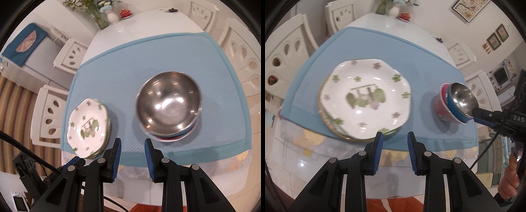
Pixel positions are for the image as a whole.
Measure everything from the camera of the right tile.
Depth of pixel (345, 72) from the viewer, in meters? About 0.183m from the camera.
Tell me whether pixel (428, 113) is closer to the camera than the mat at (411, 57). Yes.
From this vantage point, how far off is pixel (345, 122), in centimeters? Around 14.7cm.
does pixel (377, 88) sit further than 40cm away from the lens No.
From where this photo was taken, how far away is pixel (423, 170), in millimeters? The camera is 62mm from pixel (423, 170).
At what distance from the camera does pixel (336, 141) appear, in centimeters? Maybe 15.9cm.
